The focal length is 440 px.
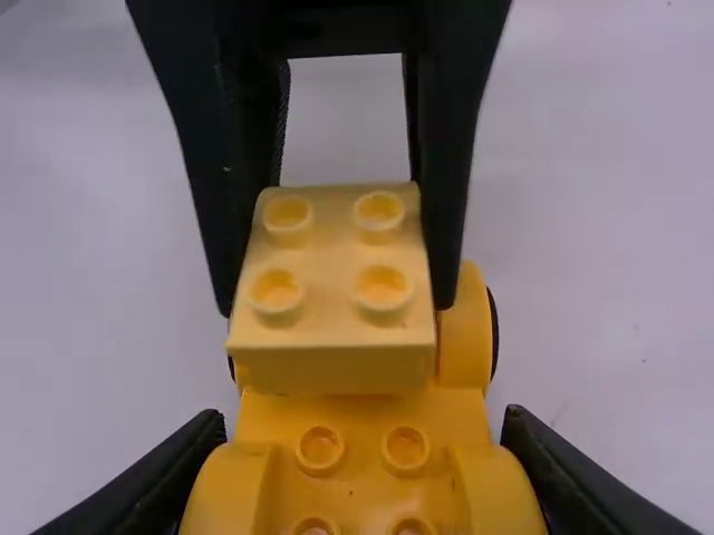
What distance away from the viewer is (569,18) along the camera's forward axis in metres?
0.298

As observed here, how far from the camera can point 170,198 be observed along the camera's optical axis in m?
0.170

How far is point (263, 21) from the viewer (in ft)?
0.334

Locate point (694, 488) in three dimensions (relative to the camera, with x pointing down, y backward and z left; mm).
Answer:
(49, -99, -76)

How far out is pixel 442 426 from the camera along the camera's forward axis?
0.287ft

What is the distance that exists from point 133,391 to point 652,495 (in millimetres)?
129

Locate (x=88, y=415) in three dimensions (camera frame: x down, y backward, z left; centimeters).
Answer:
(3.7, -11.2, 6.9)

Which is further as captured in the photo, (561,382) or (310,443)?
(561,382)

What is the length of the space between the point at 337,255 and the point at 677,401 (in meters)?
0.100

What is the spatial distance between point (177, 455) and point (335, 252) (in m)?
0.043

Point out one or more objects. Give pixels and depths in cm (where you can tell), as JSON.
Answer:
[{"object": "black wheel", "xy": [493, 324]}, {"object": "pale yellow brick", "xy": [336, 302], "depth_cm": 7.4}]

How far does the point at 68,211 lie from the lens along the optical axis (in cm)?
16.6

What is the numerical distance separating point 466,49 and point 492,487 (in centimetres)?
7.0

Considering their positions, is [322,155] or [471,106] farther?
[322,155]

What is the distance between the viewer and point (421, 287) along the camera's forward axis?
0.248ft

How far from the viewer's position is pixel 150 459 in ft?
0.229

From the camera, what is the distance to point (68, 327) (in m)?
0.130

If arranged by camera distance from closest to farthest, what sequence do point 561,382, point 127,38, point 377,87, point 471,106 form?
1. point 471,106
2. point 561,382
3. point 377,87
4. point 127,38
